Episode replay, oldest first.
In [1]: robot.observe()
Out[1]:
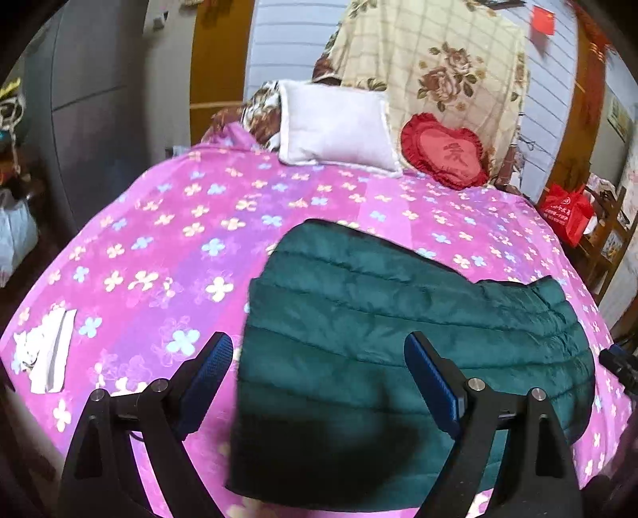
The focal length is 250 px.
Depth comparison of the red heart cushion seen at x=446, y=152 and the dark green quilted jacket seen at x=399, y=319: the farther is the red heart cushion.
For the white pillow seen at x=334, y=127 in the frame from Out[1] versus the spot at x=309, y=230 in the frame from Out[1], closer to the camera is the spot at x=309, y=230 in the frame from Out[1].
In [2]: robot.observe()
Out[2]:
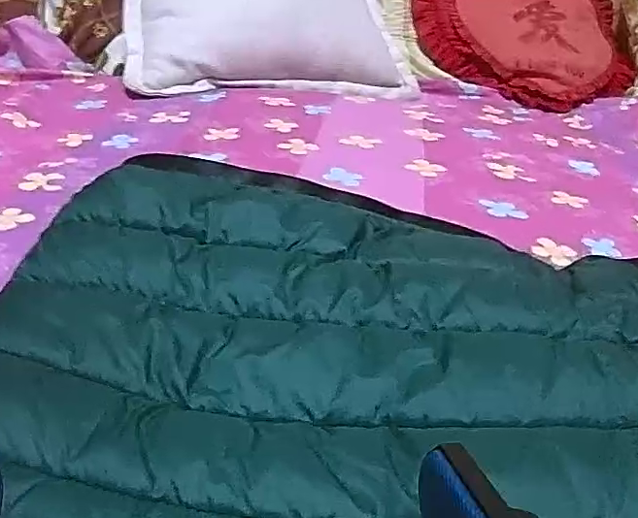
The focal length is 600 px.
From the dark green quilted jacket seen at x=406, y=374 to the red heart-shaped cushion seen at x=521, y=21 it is 1.005 metres.
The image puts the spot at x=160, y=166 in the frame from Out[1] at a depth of 0.512 metres.
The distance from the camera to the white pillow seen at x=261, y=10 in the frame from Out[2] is 0.787 metres.
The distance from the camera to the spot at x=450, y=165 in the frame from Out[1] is 0.868 metres.
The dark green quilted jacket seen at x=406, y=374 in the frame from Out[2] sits 0.184 metres from the camera.
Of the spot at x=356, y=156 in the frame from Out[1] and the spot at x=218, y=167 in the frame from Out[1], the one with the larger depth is the spot at x=356, y=156 in the frame from Out[1].
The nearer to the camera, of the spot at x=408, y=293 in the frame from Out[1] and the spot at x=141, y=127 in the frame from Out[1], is the spot at x=408, y=293 in the frame from Out[1].
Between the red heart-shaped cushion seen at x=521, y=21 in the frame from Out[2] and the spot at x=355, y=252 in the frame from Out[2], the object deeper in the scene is the red heart-shaped cushion seen at x=521, y=21 in the frame from Out[2].
